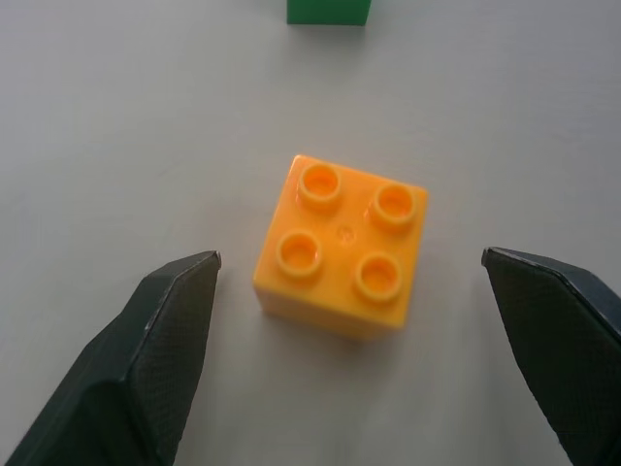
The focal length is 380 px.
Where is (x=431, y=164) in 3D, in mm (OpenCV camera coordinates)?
(39, -23, 125)

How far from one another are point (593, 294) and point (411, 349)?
47 millimetres

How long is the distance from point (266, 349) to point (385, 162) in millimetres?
70

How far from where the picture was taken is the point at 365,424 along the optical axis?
0.326 feet

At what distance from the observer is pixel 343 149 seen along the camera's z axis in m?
0.128

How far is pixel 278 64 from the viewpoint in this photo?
0.461 feet

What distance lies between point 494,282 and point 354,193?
42mm

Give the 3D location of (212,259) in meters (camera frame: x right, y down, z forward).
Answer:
(-0.025, 0.006, 0.097)

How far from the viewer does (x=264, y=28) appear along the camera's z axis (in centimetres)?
14.6

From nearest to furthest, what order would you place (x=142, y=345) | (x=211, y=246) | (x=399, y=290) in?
(x=142, y=345)
(x=399, y=290)
(x=211, y=246)

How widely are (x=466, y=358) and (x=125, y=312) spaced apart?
82mm

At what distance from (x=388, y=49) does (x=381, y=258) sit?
9.5 cm

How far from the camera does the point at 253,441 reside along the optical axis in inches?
3.83

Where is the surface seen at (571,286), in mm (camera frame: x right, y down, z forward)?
(47, 10, 69)

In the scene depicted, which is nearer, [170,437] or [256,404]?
[170,437]

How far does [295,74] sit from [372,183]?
68mm

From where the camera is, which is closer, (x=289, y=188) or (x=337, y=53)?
(x=289, y=188)

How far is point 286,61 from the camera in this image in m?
0.141

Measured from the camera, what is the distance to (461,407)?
0.316 feet

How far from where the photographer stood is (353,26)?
14.4cm

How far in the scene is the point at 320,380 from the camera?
4.03 inches

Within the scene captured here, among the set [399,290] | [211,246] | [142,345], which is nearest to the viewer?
[142,345]

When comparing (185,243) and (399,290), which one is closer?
(399,290)
